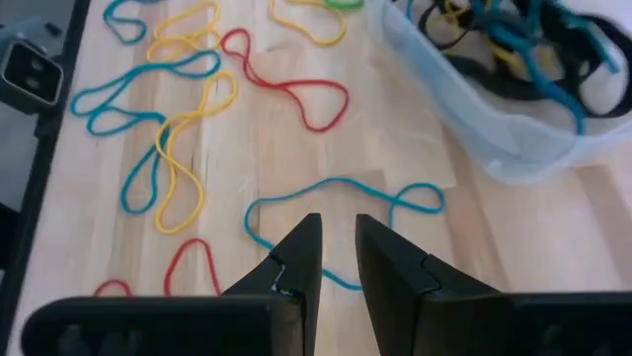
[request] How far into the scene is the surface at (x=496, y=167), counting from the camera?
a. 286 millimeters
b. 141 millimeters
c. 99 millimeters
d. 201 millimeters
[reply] d
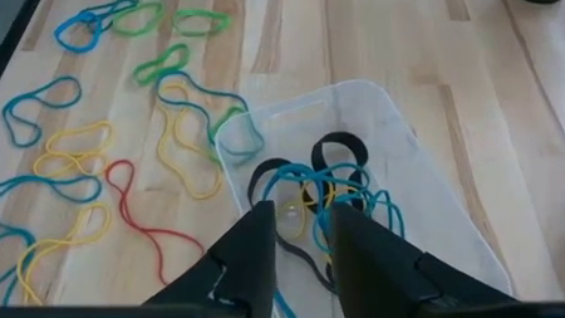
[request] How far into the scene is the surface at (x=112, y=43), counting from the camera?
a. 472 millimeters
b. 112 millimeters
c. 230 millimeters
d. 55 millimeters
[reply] a
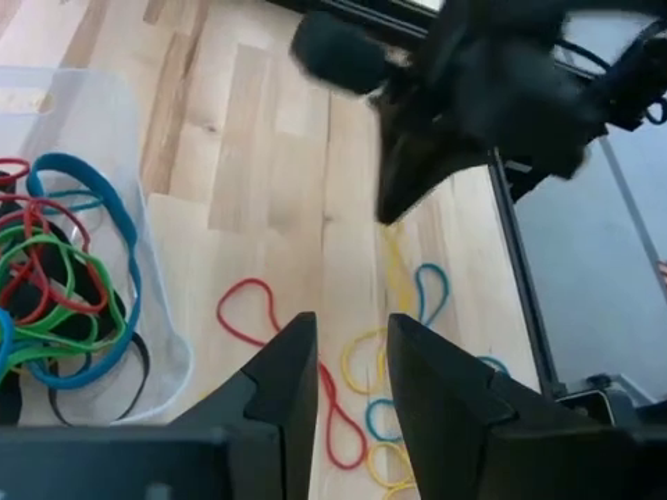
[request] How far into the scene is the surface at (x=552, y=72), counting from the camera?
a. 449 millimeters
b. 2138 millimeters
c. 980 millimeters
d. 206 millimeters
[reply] d
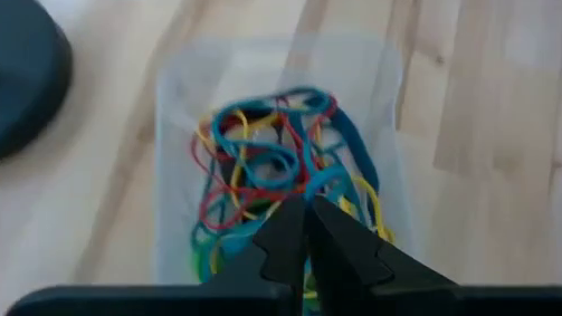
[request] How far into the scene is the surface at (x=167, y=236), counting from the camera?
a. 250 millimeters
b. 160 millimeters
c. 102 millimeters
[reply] a
